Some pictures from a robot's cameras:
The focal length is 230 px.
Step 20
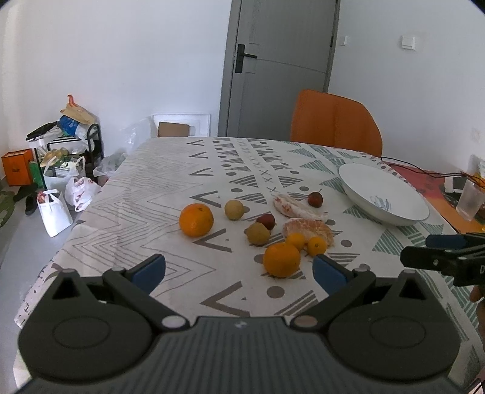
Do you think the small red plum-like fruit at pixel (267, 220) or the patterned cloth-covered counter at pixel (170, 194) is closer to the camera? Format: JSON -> {"answer": "small red plum-like fruit"}
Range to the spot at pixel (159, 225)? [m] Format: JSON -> {"answer_m": 0.28}
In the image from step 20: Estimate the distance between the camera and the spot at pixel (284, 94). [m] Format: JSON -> {"answer_m": 1.67}
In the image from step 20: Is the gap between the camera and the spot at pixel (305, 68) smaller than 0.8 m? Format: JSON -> {"answer": false}
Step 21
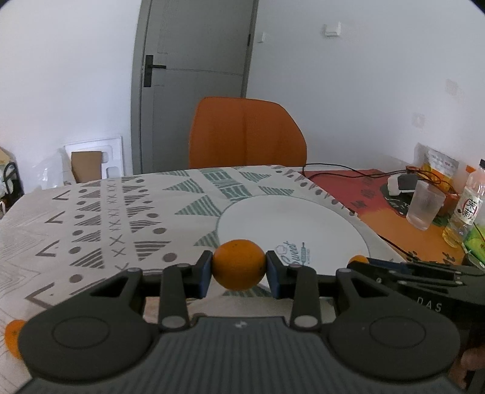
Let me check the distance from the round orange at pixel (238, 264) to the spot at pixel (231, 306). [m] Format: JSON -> {"answer_m": 0.12}
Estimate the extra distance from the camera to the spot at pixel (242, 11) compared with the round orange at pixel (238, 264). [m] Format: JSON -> {"answer_m": 1.17}
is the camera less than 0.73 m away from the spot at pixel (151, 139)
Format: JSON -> {"answer": false}
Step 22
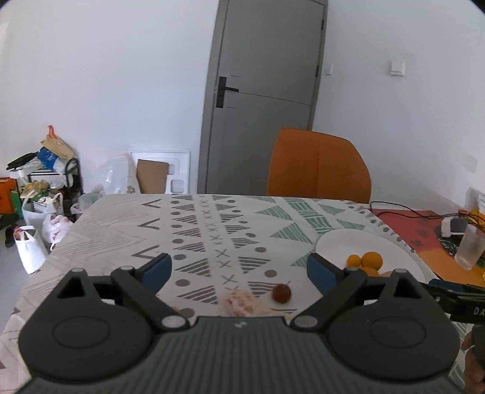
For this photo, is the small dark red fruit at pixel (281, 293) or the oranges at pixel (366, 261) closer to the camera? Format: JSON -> {"answer": "small dark red fruit"}
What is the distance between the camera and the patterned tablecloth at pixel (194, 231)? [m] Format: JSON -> {"answer_m": 0.39}
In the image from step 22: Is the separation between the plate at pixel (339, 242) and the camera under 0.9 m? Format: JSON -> {"answer": true}
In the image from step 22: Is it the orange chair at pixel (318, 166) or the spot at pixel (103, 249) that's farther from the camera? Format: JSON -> {"answer": "orange chair at pixel (318, 166)"}
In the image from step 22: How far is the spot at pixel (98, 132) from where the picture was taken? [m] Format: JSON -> {"answer_m": 1.42}
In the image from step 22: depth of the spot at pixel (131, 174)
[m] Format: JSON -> {"answer_m": 1.48}
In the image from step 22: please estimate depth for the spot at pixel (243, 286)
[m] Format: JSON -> {"answer_m": 0.29}
